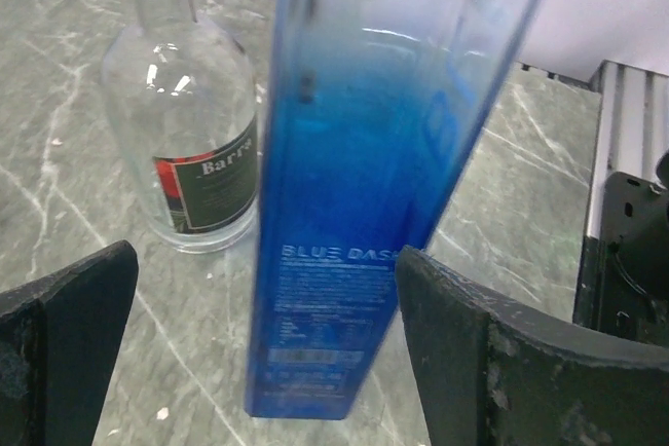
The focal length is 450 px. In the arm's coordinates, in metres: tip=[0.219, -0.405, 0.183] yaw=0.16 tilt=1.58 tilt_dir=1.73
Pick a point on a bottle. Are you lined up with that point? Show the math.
Bottle: at (179, 86)
Going straight down, the gripper lands at: (264, 307)
Gap right in the image ≈ -0.050 m
Gap up in the image ≈ 0.117 m
Image right, in the arm's axes = (cos(yaw), sin(yaw)) = (cos(0.16), sin(0.16)) = (0.987, 0.159)
Image up, in the arm's axes = (-sin(yaw), cos(yaw)) = (-0.159, 0.987)
Move = gap right · image right + gap up · image up = -0.050 · (0.987, 0.159) + 0.117 · (-0.159, 0.987) = (-0.068, 0.108) m
New position = tip + move = (0.219, -0.405) + (-0.068, 0.108) = (0.151, -0.297) m
Length of the move = √((-0.068)² + 0.108²) = 0.128 m
Lined up (within 0.02 m)? 0.128 ≥ 0.02, so no
